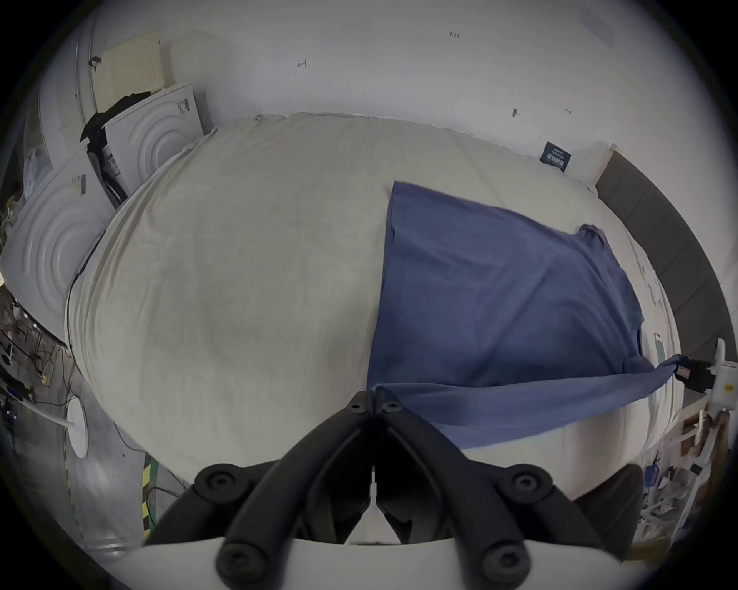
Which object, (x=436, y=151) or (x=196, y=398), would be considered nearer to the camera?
(x=196, y=398)

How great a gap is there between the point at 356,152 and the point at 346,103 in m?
0.609

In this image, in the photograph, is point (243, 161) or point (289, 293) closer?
point (289, 293)

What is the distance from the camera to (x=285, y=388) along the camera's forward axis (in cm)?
18.6

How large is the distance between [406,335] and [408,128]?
0.734 meters

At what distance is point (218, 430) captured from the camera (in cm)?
15.5

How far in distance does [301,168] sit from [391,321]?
37.0 cm

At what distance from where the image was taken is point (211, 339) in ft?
0.663

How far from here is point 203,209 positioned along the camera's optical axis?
12.50 inches

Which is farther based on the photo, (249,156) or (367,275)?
(249,156)

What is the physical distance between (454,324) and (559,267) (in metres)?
0.266

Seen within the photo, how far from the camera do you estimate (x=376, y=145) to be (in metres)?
0.470

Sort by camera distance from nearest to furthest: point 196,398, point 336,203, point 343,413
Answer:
point 343,413
point 196,398
point 336,203

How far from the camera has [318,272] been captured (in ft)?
0.835

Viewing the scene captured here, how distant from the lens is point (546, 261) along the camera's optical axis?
0.296 metres

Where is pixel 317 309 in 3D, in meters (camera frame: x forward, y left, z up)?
(0.230, 0.056, -0.015)

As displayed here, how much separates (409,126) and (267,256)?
728 millimetres

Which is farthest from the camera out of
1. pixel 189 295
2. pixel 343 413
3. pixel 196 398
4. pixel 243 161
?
pixel 243 161

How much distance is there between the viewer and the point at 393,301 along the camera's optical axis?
23.8 centimetres

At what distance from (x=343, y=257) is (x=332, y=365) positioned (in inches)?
5.19

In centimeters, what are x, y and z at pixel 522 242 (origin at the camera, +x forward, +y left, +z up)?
(31.2, -26.6, 9.3)

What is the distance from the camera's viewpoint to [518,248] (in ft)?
0.990

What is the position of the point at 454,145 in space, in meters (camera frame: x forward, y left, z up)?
(0.546, -0.268, 0.473)
